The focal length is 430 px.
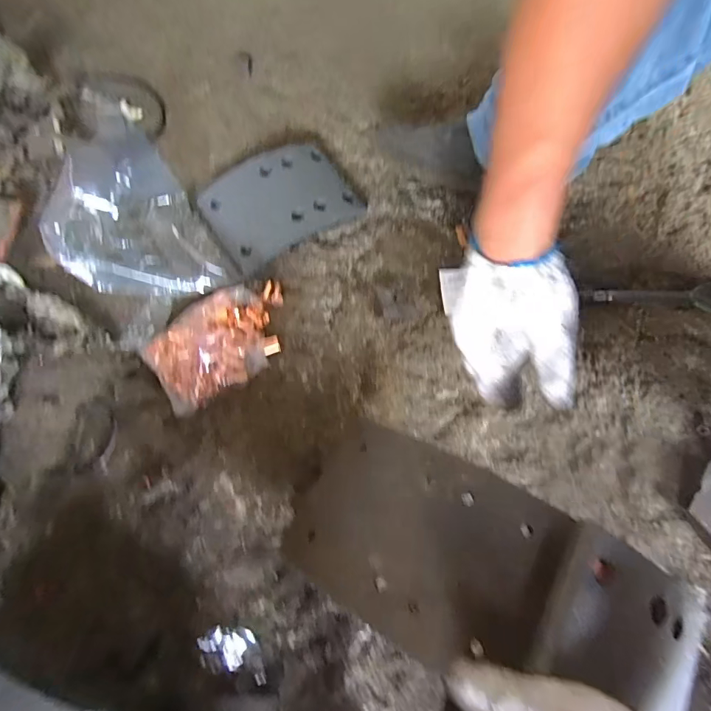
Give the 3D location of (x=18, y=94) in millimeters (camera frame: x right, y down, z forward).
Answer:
(-495, -382, 632)

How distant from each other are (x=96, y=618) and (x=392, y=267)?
49.0 centimetres

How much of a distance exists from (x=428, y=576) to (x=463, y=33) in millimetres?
813

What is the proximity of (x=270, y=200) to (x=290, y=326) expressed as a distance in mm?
171

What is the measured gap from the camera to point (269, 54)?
0.680 metres

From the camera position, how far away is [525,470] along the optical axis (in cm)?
46.5

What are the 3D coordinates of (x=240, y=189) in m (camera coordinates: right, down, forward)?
(-0.148, -0.215, 0.556)

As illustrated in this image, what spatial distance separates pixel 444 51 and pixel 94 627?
2.999 feet

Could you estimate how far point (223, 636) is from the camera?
39.9 centimetres

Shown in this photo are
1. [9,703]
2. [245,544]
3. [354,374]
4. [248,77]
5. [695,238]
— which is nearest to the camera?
[9,703]

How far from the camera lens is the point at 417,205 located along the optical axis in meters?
0.588

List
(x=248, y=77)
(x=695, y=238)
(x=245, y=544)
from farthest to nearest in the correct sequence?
(x=248, y=77)
(x=695, y=238)
(x=245, y=544)

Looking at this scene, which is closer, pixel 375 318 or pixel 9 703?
pixel 9 703

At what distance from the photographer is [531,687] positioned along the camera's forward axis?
0.232m

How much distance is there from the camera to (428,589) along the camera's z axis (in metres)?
0.283

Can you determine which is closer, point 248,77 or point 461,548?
point 461,548

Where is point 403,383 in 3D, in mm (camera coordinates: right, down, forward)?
(55, 32, 492)

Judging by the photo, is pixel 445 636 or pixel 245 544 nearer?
pixel 445 636

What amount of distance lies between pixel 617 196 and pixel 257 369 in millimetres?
546

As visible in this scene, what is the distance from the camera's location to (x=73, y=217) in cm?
49.0

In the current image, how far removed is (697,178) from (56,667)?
3.162ft

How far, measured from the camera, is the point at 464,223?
574 millimetres

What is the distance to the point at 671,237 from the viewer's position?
1.915 feet
